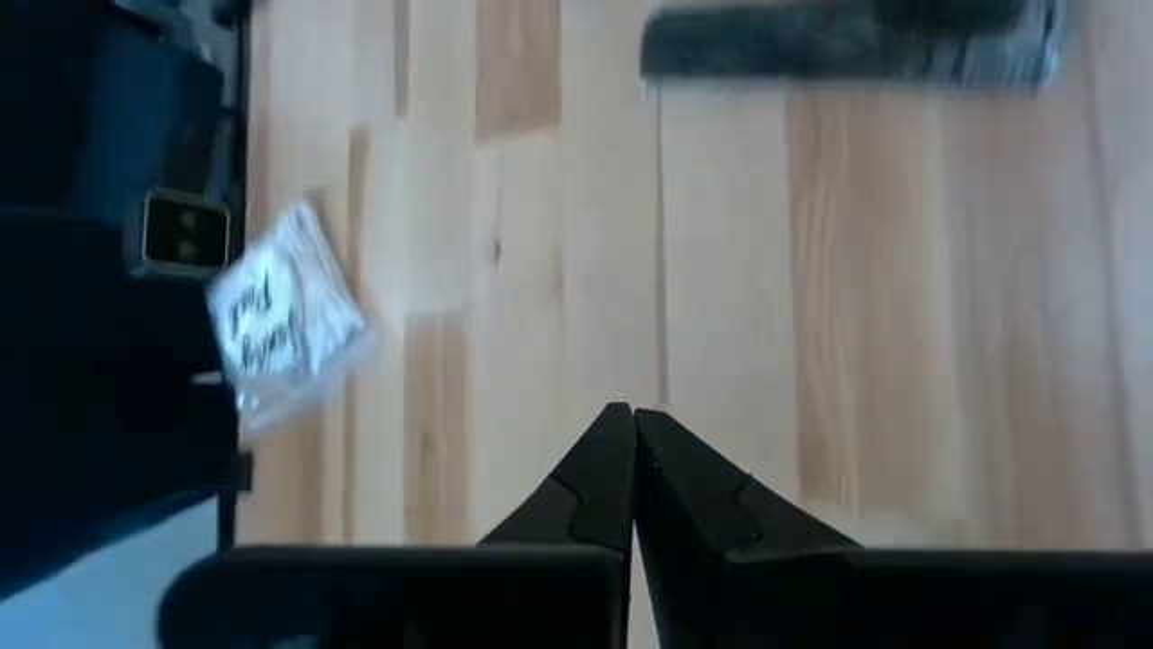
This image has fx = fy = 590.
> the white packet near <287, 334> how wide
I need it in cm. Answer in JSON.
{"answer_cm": 7.5}
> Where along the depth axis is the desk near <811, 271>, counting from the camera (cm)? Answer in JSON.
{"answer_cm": 18.5}
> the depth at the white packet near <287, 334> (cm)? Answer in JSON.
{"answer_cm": 29.0}
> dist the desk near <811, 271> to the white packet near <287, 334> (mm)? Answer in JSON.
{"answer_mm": 243}
